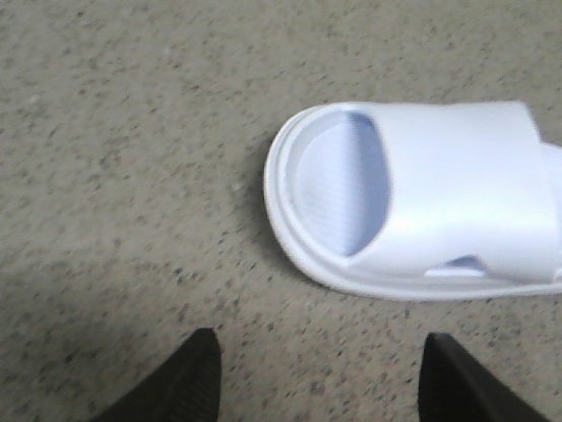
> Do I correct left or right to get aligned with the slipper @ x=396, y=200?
right
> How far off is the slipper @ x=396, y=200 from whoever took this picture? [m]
0.208 meters
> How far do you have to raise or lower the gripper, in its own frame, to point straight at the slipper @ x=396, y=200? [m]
up: 0.008 meters
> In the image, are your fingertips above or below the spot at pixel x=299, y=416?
above
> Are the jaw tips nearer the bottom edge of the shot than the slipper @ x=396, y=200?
yes
